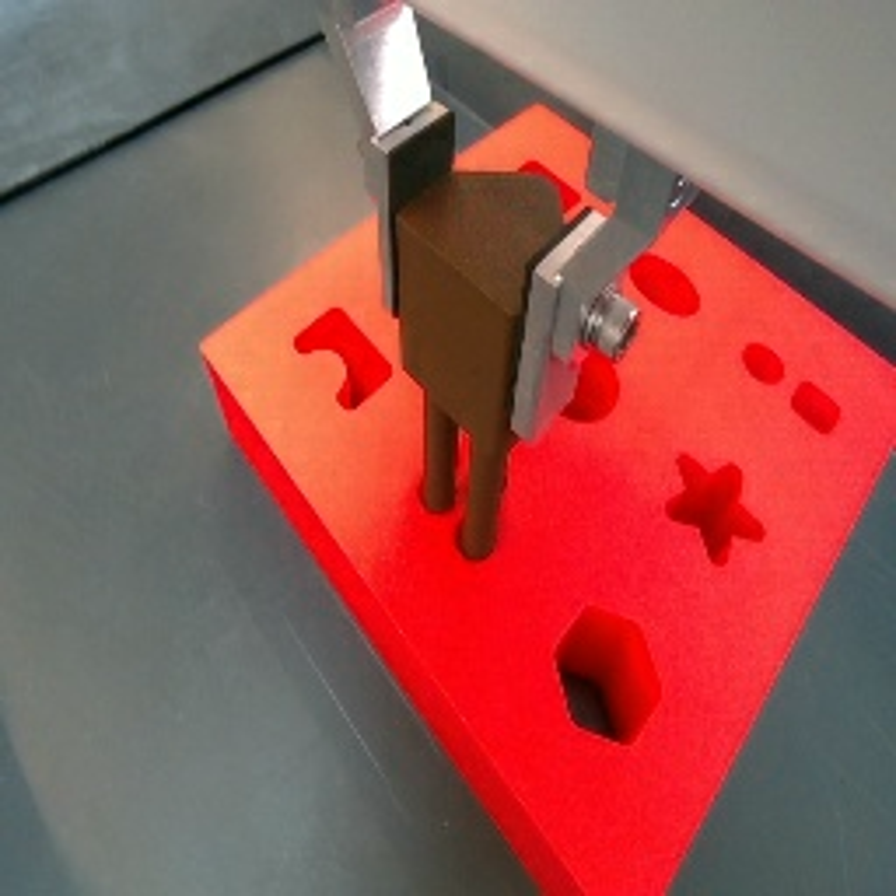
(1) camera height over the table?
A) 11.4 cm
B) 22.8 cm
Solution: B
